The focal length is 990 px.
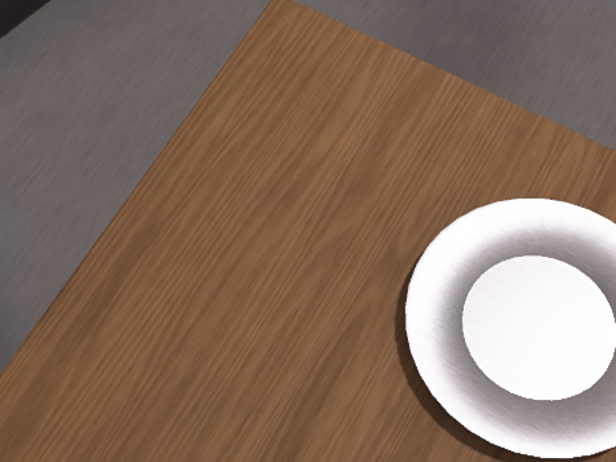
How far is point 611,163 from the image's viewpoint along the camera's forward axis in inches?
26.34

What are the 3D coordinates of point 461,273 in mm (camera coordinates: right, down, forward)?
(97, 27, 629)

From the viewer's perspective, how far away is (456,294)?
625 mm

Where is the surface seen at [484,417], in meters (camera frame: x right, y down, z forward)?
(0.103, 0.110, 0.589)

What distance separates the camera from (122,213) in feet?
2.153

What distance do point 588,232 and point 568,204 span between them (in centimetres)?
2.2

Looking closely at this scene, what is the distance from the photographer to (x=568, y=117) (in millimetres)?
1420

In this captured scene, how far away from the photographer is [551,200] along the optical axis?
64.3cm

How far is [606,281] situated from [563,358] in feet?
0.189

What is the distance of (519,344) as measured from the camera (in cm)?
61.5

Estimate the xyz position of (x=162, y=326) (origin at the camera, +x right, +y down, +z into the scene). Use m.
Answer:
(-0.093, 0.061, 0.625)

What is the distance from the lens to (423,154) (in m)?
0.673

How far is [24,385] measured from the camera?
61.0 cm

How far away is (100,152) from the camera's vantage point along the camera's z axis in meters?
1.402
